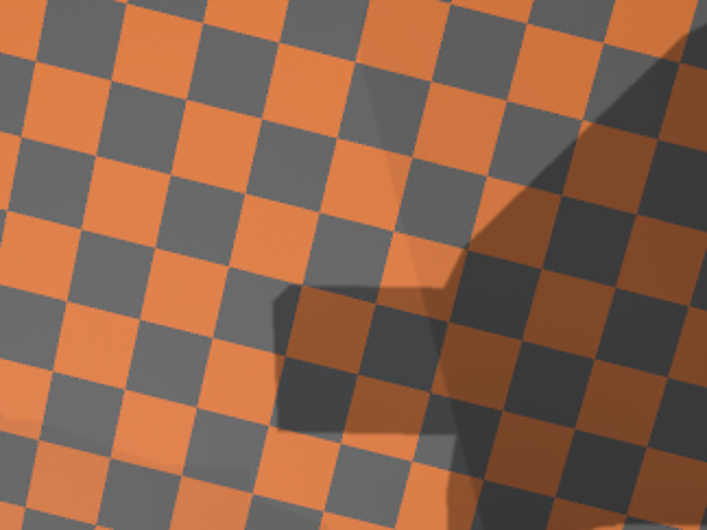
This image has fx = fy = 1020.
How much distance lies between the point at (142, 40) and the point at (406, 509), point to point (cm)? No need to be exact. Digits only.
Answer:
7
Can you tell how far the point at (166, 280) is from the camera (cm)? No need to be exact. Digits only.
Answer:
14
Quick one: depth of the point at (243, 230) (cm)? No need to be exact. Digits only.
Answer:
14
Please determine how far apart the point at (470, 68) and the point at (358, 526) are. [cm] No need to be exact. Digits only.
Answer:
7
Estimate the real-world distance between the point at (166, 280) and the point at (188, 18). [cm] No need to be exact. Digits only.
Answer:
4
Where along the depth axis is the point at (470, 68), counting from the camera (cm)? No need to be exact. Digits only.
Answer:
13
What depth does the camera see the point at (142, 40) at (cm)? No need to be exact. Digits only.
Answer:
14
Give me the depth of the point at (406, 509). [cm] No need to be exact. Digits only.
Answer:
15
